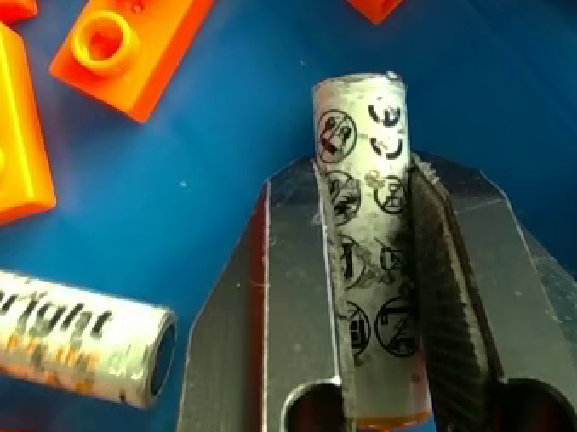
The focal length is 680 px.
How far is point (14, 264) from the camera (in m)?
0.107
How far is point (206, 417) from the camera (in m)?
0.057
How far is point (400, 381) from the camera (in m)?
0.084
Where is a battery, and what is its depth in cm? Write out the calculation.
Location: (365, 245)
Edge pixels: (357, 75), (386, 426)
Span in pixels = sqrt((386 - 357)**2 + (426 - 75)**2) = 352 px
Physical span ~ 4.6 cm
Depth = focal length * physical span / span in pixels = 680 * 4.6 / 352 = 8.9 cm
